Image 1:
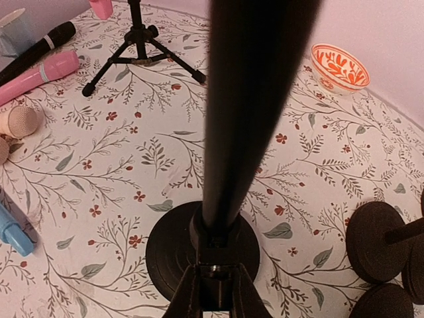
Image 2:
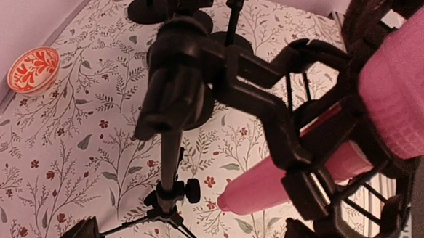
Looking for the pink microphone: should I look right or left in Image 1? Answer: left
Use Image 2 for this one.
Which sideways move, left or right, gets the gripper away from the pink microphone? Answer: left
